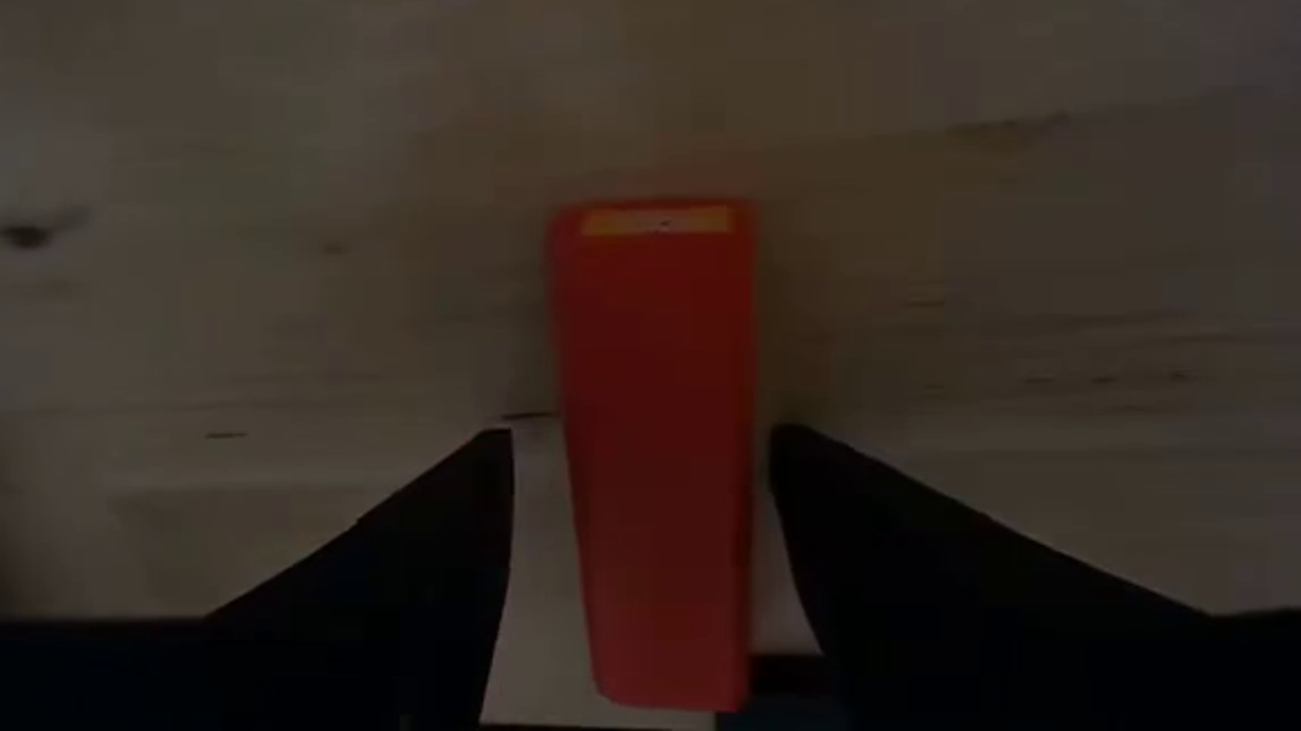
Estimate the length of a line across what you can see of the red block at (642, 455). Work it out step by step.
Physical size ≈ 2.2 cm
Edge pixels: (567, 457), (749, 454)
Size in the image = sqrt((749 - 567)^2 + (457 - 454)^2) = 182 px
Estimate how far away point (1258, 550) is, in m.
0.094
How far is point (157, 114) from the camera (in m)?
0.098
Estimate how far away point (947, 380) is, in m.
0.092
